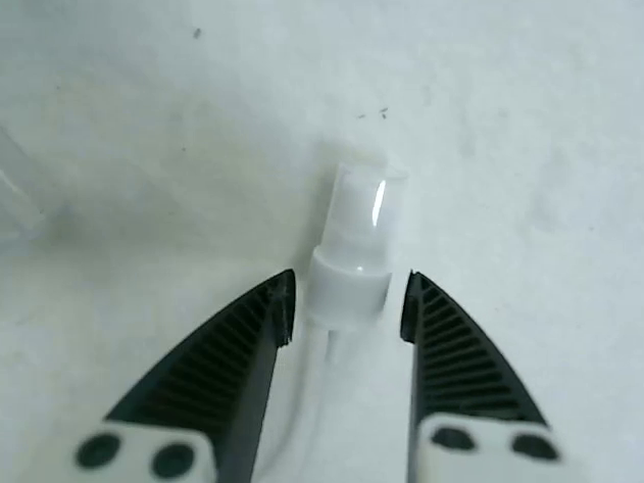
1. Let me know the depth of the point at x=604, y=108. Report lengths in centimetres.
12.2
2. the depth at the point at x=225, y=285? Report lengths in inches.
5.5
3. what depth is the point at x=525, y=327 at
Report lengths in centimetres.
14.5
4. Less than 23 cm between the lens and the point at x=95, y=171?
Yes
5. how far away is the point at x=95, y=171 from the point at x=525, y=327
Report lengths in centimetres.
13.6
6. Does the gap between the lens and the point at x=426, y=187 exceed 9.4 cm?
Yes
